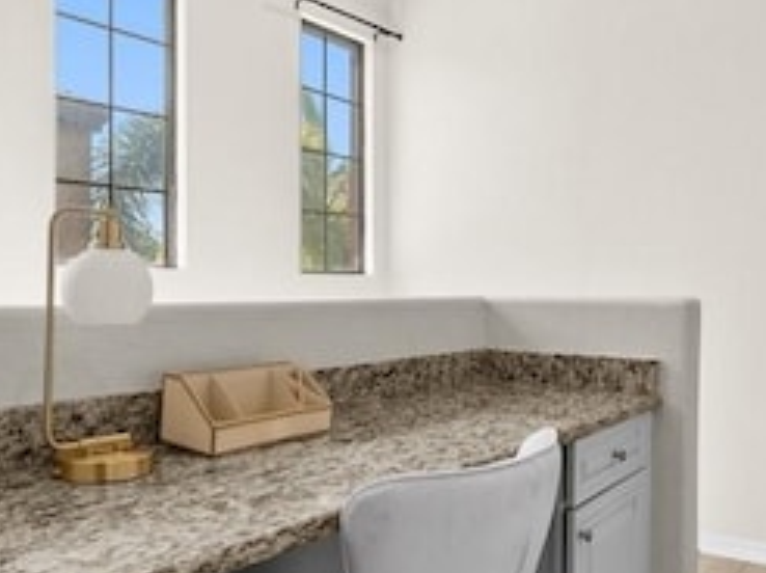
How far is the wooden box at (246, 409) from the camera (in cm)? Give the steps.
Edges: (158, 420), (332, 402)
True span ≈ 34.5 cm
Apparent span = √((332 - 158)² + (420 - 402)²) = 175 px
Focal length ≈ 830 px
Distance from the camera = focal length · true span / apparent span = 830 · 34.5 / 175 = 163.6 cm
